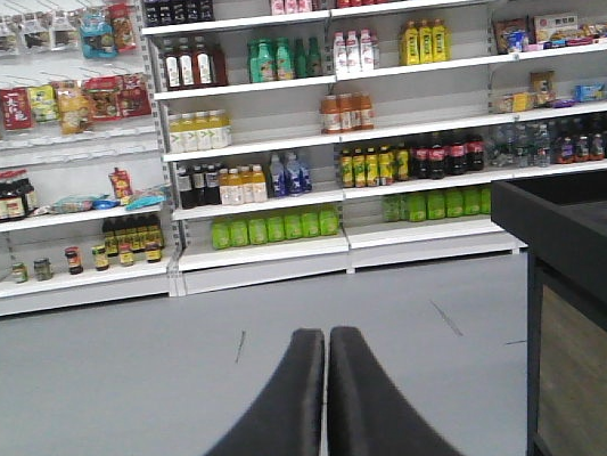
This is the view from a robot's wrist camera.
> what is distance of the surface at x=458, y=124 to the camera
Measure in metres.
Looks like 2.837 m.
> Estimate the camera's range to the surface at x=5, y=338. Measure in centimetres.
Roughly 261.5 cm from the viewpoint.
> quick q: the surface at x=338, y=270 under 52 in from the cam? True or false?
false
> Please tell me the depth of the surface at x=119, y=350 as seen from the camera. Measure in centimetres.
That's 234.5 cm.
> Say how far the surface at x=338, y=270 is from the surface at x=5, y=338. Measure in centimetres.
The distance is about 158.2 cm.
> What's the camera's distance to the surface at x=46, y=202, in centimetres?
Around 310.4 cm.
